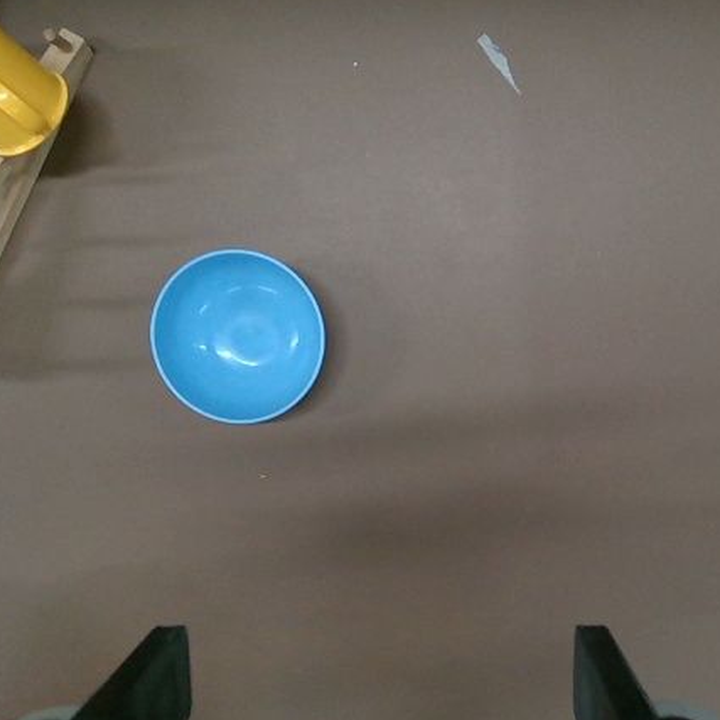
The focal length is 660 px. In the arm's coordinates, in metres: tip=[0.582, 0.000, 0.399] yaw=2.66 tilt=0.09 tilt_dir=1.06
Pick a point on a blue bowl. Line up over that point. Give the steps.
Blue bowl: pixel (238, 334)
Going straight down, the gripper lands at: (414, 384)
Gap right in the picture ≈ -0.145 m
Gap up in the picture ≈ 0.046 m
Picture right, in the arm's axes = (cos(yaw), sin(yaw)) = (cos(2.66), sin(2.66)) = (-0.886, 0.463)
Picture up, in the arm's axes = (-sin(yaw), cos(yaw)) = (-0.463, -0.886)
Move = gap right × picture right + gap up × picture up = -0.145 × (-0.886, 0.463) + 0.046 × (-0.463, -0.886) = (0.107, -0.108) m
Target = tip + move = (0.582, 0.000) + (0.107, -0.108) = (0.689, -0.108) m
Distance to move = √(0.107² + (-0.108)²) = 0.152 m
Already lined up (within 0.02 m)? 0.152 ≥ 0.02, so no
